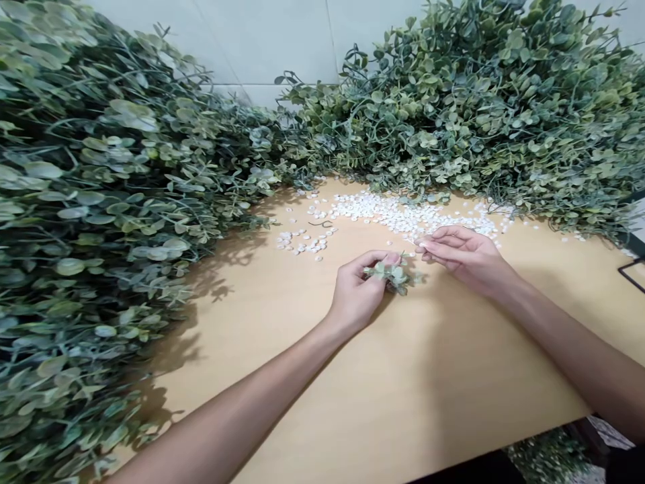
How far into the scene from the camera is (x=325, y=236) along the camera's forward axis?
359 mm

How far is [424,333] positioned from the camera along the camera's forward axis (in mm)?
241

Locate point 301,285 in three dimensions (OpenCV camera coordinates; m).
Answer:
(-0.024, 0.075, 0.318)

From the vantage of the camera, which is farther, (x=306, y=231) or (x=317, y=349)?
(x=306, y=231)

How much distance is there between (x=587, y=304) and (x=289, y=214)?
48.3 cm

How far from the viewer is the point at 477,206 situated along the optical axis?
1.071 ft

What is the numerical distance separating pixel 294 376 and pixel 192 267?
0.248m

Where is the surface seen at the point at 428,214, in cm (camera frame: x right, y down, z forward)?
(17.7, -6.4, 33.9)

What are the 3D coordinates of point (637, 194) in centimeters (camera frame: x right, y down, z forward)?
(44.2, -9.3, 18.1)

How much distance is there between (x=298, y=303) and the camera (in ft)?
0.999

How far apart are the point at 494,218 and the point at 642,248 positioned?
0.231 meters

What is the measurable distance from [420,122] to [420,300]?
1.172 feet

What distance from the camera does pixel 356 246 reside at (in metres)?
0.334

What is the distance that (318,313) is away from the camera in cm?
28.9

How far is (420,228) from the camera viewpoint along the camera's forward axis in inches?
12.77

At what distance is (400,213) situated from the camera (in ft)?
1.145

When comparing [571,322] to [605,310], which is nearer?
[571,322]

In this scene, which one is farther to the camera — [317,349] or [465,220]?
[465,220]

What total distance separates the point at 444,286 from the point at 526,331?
0.379ft

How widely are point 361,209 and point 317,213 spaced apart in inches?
2.91

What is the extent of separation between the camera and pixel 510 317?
0.682ft
